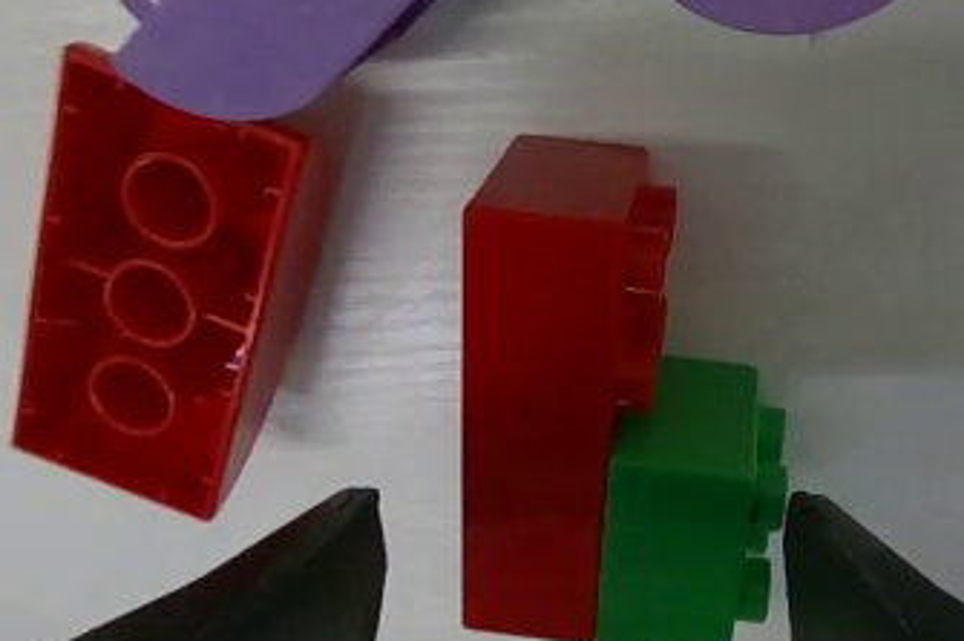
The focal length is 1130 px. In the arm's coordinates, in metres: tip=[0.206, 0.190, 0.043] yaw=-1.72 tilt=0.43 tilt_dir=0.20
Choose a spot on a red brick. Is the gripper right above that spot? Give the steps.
Red brick: pixel (556, 372)
Where the gripper would land: (580, 519)
Offset right in the image ≈ -0.002 m
Offset up in the image ≈ 0.022 m
Image right, in the arm's axes = (cos(yaw), sin(yaw)) = (cos(-1.72), sin(-1.72)) = (-0.149, -0.989)
Image up, in the arm's axes = (-sin(yaw), cos(yaw)) = (0.989, -0.149)
Move = offset right * image right + offset up * image up = -0.002 * (-0.149, -0.989) + 0.022 * (0.989, -0.149) = (0.022, -0.001) m
New position = tip + move = (0.206, 0.190) + (0.022, -0.001) = (0.228, 0.189) m
Length of the move = sqrt(0.022^2 + (-0.001)^2) = 0.022 m
Lined up (within 0.02 m)? 0.022 >= 0.02, so no
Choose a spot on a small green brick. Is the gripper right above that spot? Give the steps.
Small green brick: pixel (692, 515)
Where the gripper would land: (580, 519)
Offset right in the image ≈ 0.015 m
Offset up in the image ≈ 0.001 m
Image right, in the arm's axes = (cos(yaw), sin(yaw)) = (cos(-1.72), sin(-1.72)) = (-0.149, -0.989)
Image up, in the arm's axes = (-sin(yaw), cos(yaw)) = (0.989, -0.149)
Move = offset right * image right + offset up * image up = 0.015 * (-0.149, -0.989) + 0.001 * (0.989, -0.149) = (-0.001, -0.015) m
New position = tip + move = (0.206, 0.190) + (-0.001, -0.015) = (0.205, 0.175) m
Length of the move = sqrt((-0.001)^2 + (-0.015)^2) = 0.015 m
Lined up (within 0.02 m)? 0.015 < 0.02, so yes
